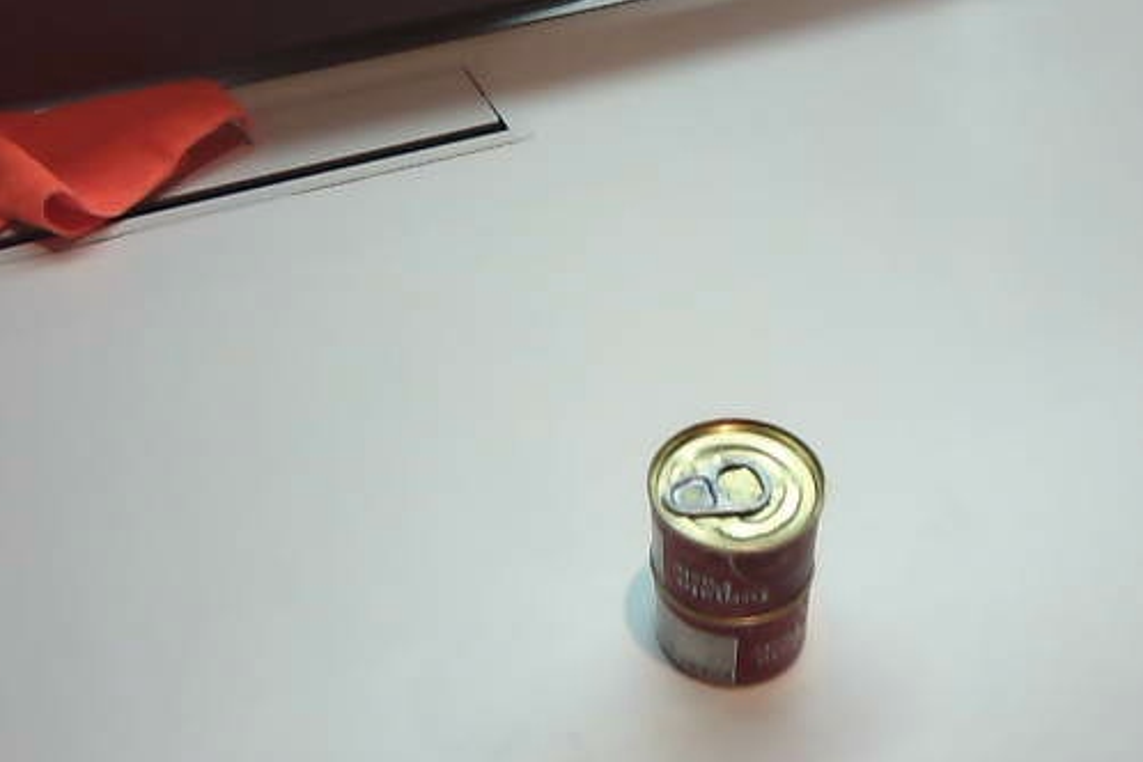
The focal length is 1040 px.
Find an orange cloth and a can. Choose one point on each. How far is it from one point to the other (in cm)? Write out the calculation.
Orange cloth: pixel (67, 168), depth ≈ 59.1 cm
Can: pixel (737, 485), depth ≈ 31.7 cm
Difference in the image plane ≈ 39.1 cm
Depth difference = 59.1 - 31.7 = 27.4 cm
Straight-line distance = √(difference in the image plane² + depth difference²) = √(39.1² + 27.4²) = 47.7 cm
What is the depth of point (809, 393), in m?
0.453
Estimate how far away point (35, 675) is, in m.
0.365
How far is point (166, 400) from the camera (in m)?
0.469
